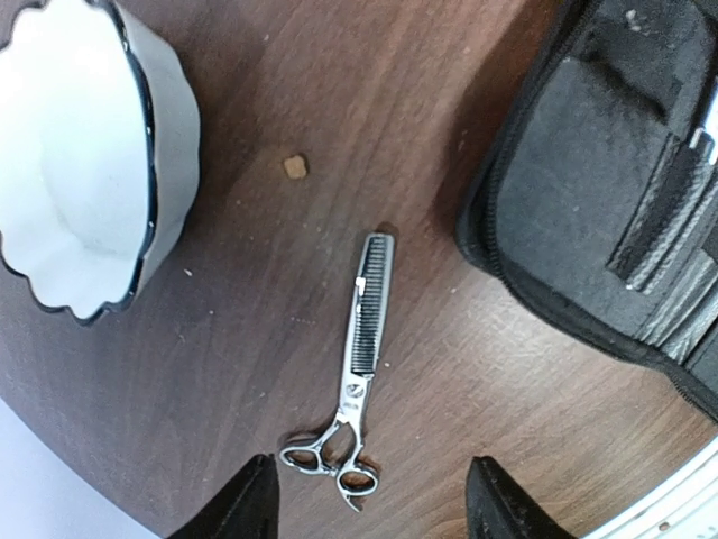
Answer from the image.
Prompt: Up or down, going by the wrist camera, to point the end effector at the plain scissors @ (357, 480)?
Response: down

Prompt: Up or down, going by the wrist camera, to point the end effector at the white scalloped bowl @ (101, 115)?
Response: up

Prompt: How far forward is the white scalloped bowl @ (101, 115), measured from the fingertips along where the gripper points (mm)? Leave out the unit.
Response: 87

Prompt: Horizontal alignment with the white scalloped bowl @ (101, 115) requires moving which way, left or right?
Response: left

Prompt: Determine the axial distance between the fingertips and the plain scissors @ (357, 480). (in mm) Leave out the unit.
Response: 67

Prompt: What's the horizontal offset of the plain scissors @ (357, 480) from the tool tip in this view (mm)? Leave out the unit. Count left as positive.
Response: 8

